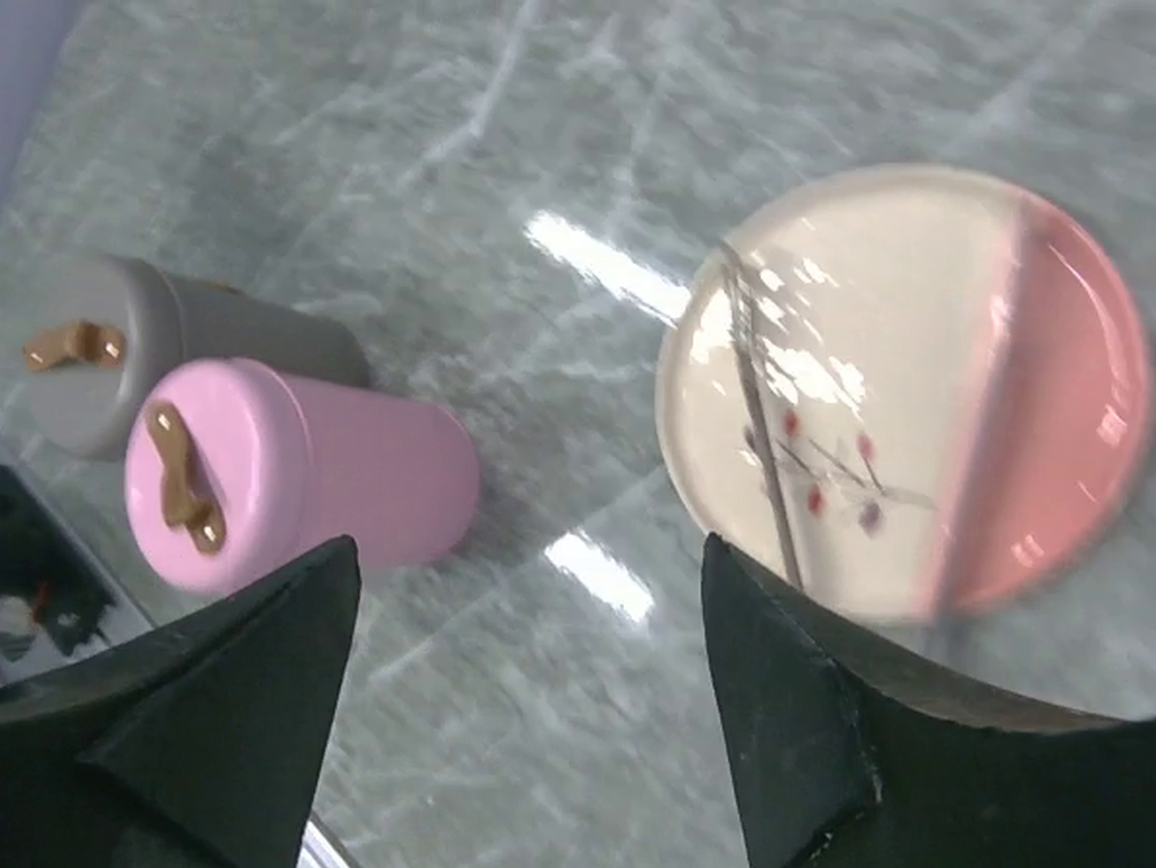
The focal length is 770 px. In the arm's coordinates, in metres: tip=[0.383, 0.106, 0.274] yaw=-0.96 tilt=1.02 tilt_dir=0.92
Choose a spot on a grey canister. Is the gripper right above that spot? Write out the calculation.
Grey canister: pixel (136, 320)
Spot straight below the gripper: (776, 532)
Offset right in the image ≈ -0.270 m
Offset up in the image ≈ 0.100 m
Image right, in the arm's axes = (cos(yaw), sin(yaw)) = (cos(-0.96), sin(-0.96)) = (0.574, -0.819)
Image up, in the arm's axes = (-sin(yaw), cos(yaw)) = (0.819, 0.574)
Move = offset right × image right + offset up × image up = -0.270 × (0.574, -0.819) + 0.100 × (0.819, 0.574) = (-0.073, 0.279) m
Target = tip + move = (0.383, 0.106) + (-0.073, 0.279) = (0.310, 0.385) m
Distance to move = √((-0.073)² + 0.279²) = 0.288 m
Lined up (within 0.02 m)? 0.288 ≥ 0.02, so no
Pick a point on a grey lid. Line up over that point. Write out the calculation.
Grey lid: pixel (84, 405)
Spot straight below the gripper: (776, 532)
Offset right in the image ≈ -0.305 m
Offset up in the image ≈ 0.061 m
Image right, in the arm's axes = (cos(yaw), sin(yaw)) = (cos(-0.96), sin(-0.96)) = (0.574, -0.819)
Image up, in the arm's axes = (-sin(yaw), cos(yaw)) = (0.819, 0.574)
Move = offset right × image right + offset up × image up = -0.305 × (0.574, -0.819) + 0.061 × (0.819, 0.574) = (-0.125, 0.285) m
Target = tip + move = (0.383, 0.106) + (-0.125, 0.285) = (0.258, 0.391) m
Distance to move = √((-0.125)² + 0.285²) = 0.311 m
Lined up to begin with (within 0.02 m)? 0.311 ≥ 0.02, so no
